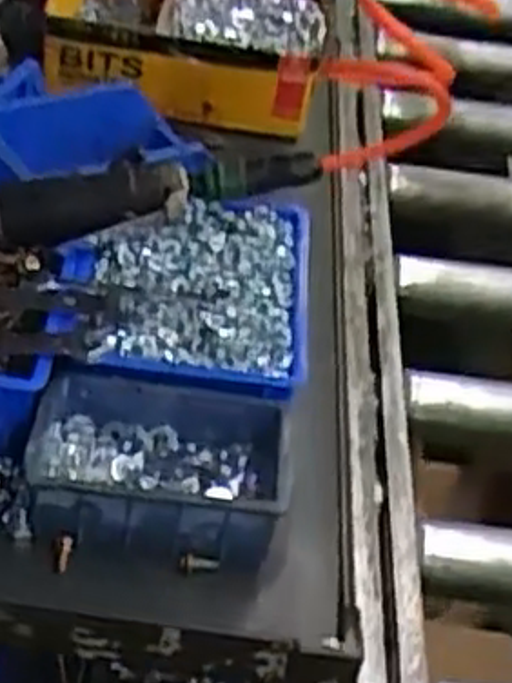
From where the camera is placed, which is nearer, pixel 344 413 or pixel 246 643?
pixel 246 643

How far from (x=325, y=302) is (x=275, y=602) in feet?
0.973

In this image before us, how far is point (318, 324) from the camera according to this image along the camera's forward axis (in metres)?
0.857

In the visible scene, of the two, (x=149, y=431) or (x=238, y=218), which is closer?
(x=149, y=431)

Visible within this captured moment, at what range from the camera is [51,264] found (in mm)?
740

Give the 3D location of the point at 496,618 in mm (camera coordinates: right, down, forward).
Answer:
(254, 293, 1210)

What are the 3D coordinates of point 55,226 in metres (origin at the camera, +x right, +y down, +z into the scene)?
(-0.128, -0.073, 0.732)

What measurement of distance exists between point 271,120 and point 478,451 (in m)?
0.491

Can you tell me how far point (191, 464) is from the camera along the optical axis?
674mm

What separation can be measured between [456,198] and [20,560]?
0.625 meters

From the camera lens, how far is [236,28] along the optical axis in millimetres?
1127

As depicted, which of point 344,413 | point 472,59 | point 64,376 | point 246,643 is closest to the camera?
point 246,643

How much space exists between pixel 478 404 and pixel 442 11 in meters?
0.608

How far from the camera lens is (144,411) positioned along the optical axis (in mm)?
676

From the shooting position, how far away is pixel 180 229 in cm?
76.7

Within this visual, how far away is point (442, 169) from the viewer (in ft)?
3.667

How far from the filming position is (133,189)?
2.423 feet

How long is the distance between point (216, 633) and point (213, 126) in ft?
1.831

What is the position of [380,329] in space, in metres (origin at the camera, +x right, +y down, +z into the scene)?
(0.091, -0.008, 0.867)

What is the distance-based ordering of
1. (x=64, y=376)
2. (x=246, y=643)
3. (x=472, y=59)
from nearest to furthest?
1. (x=246, y=643)
2. (x=64, y=376)
3. (x=472, y=59)

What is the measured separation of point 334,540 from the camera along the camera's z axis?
2.179 feet

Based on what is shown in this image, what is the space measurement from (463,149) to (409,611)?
0.631 metres

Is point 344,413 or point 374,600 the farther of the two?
point 344,413
